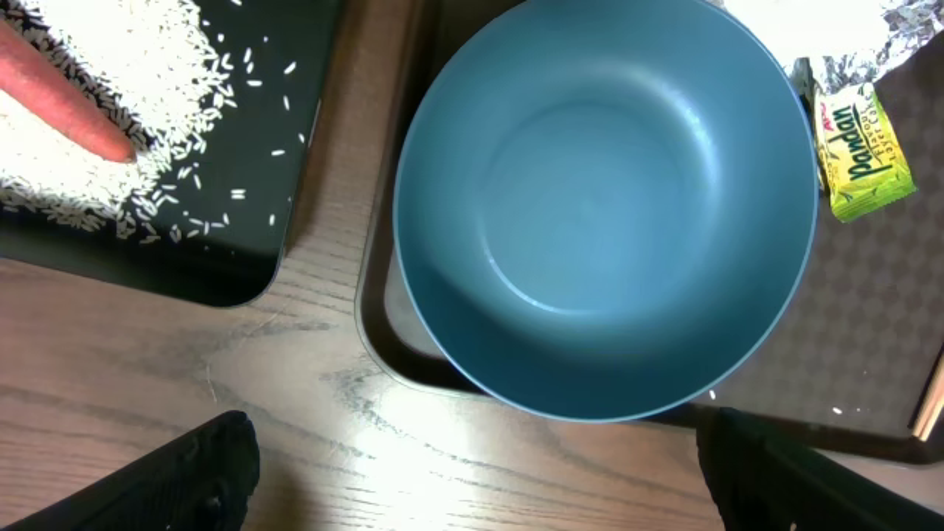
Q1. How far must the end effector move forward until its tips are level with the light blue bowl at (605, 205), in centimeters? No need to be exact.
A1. Around 19 cm

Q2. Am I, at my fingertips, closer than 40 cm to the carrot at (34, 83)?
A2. Yes

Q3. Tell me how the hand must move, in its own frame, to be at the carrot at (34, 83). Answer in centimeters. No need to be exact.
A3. Left by 19 cm; up by 5 cm; forward by 15 cm

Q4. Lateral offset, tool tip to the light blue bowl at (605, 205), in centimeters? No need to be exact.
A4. Right by 7 cm

